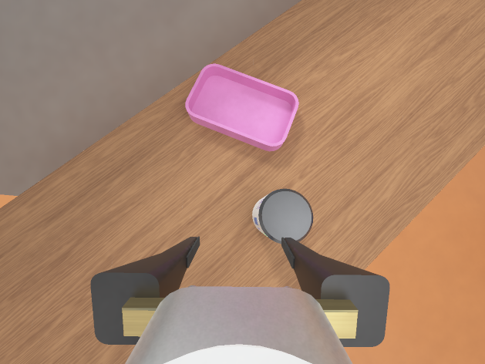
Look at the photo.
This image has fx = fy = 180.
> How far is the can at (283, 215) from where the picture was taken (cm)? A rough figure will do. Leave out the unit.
24
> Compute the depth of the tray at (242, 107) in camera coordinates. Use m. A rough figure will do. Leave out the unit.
0.38
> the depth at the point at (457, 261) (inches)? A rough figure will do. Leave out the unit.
48
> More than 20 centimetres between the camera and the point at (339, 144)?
yes
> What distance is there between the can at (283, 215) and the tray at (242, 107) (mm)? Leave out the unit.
256
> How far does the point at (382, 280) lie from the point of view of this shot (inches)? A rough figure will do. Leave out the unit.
3
